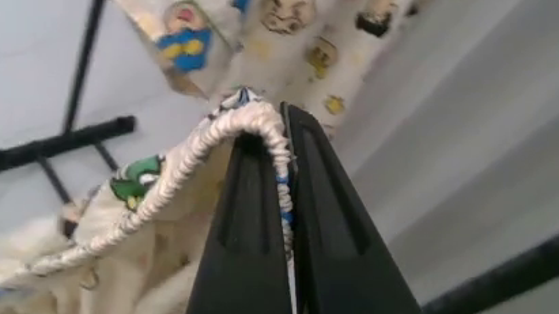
Which one is deeper in the image, the spot at x=8, y=33 or the spot at x=528, y=171?
=> The spot at x=8, y=33 is the farther one.
Tell me the distance from the camera to the spot at x=316, y=67. Use mm.
=> Estimated at 501 millimetres.
How far off is the spot at x=495, y=60 from whoever took this picture, in mm?
=> Roughly 917 millimetres from the viewpoint.
How much distance separates the camera from the spot at x=420, y=200, in mm?
=> I'd estimate 1093 millimetres.
